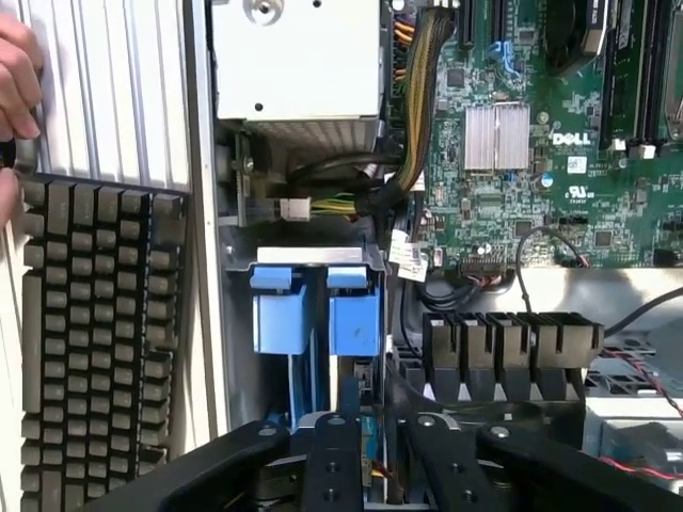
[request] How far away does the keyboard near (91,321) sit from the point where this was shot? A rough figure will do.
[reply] 32 cm, roughly.
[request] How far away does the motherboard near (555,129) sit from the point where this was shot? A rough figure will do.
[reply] 30 cm, roughly.
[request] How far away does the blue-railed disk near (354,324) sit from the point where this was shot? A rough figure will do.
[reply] 18 cm, roughly.
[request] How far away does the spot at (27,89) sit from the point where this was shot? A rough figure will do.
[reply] 31 cm, roughly.
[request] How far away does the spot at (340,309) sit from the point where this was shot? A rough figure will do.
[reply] 18 cm, roughly.
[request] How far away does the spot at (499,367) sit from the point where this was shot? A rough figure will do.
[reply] 25 cm, roughly.
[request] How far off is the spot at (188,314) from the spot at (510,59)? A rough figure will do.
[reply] Looks like 31 cm.
